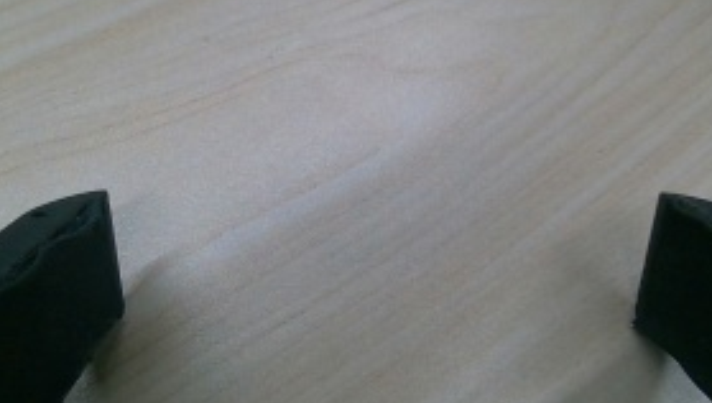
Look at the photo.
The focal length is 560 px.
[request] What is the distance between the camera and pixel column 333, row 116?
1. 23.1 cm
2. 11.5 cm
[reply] 2
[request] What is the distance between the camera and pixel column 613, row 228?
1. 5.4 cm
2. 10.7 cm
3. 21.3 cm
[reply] 2
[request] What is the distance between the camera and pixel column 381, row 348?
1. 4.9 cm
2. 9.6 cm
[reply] 2
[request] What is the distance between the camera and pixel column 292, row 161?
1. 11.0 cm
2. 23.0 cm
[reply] 1
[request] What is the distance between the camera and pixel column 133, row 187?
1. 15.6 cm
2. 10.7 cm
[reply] 2
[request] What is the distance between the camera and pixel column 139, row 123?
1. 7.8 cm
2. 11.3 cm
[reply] 2
